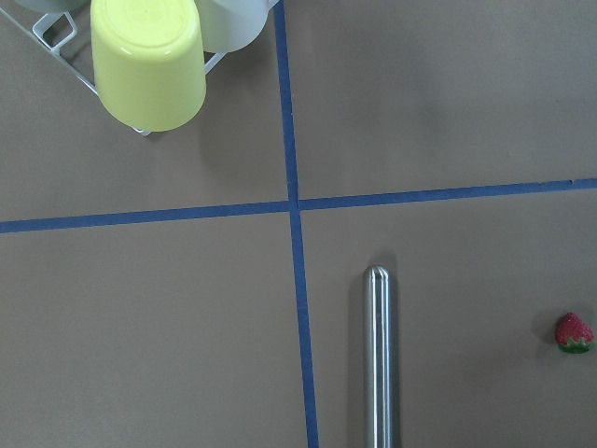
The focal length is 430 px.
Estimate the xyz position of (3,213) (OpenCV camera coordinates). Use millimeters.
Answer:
(-259, -12, 379)

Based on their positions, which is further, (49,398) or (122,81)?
(49,398)

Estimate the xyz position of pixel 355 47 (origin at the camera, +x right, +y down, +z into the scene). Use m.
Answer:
(0.052, -0.166, 0.400)

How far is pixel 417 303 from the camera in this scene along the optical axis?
399 mm

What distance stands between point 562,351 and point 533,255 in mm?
95

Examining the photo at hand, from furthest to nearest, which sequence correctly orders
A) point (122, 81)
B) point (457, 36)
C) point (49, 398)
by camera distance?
point (457, 36) > point (49, 398) > point (122, 81)

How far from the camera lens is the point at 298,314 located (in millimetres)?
392

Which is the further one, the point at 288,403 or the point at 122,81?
the point at 288,403

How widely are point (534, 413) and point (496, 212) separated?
191 mm

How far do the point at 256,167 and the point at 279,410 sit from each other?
0.219m

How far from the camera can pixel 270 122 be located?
0.394 metres

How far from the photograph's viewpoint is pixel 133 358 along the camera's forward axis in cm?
38.3

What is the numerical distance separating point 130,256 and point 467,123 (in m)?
0.331

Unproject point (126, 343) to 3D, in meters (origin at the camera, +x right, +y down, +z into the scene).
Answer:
(-0.152, 0.104, 0.383)

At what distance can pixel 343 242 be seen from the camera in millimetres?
396

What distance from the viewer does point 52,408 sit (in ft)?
1.240

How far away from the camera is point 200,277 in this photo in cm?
38.8

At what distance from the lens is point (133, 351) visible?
1.257ft

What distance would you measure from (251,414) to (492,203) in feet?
0.961

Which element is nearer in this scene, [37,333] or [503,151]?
[37,333]

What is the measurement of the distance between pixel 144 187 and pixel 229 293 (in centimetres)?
12.2

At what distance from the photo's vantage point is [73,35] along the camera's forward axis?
38.2 cm

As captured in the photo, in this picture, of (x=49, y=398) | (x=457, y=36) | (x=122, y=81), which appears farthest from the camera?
(x=457, y=36)
